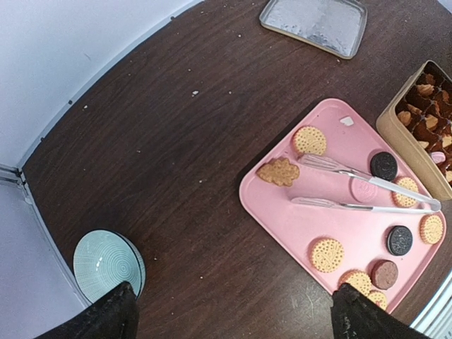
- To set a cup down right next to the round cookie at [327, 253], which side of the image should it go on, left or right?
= right
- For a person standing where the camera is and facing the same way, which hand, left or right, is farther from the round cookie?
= left
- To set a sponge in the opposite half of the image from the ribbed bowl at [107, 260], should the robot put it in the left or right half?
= right
